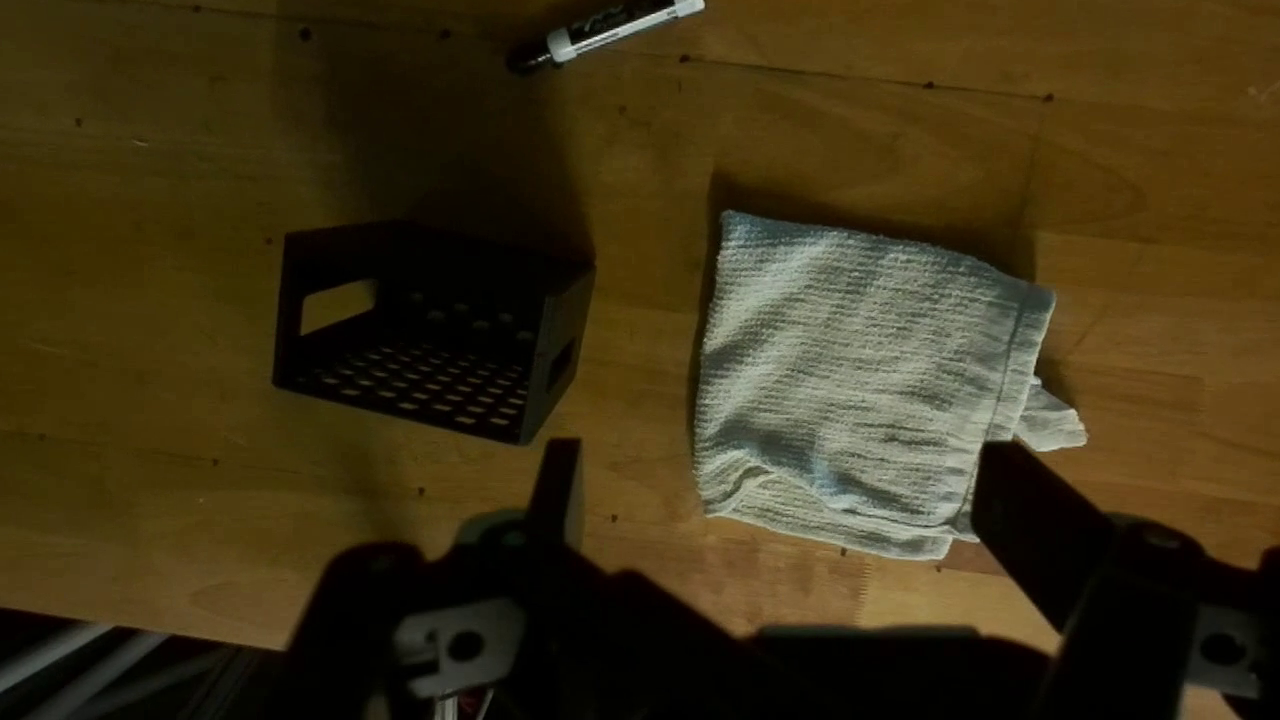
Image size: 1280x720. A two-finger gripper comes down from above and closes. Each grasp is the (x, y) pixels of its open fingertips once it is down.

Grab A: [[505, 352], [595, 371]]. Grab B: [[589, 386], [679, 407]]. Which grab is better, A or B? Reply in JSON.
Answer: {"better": "A", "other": "misses"}

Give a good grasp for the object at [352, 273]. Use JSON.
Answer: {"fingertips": [[384, 221], [416, 300]]}

